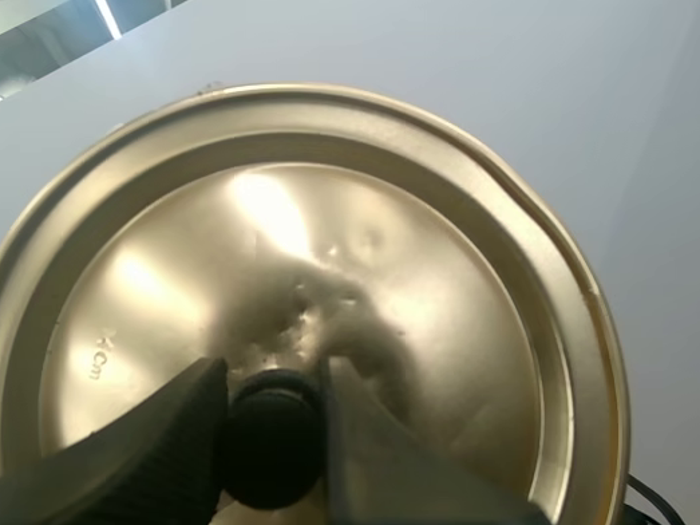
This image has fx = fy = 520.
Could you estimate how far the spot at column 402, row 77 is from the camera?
About 45.9 cm.

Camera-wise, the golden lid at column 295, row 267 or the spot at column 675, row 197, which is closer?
The golden lid at column 295, row 267.

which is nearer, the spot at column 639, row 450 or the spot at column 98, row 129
The spot at column 98, row 129.

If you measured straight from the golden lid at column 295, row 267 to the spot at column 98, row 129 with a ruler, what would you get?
About 31.7 cm.

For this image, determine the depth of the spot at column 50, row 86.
About 37.1 cm.

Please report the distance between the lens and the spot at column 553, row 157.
About 52.1 cm.

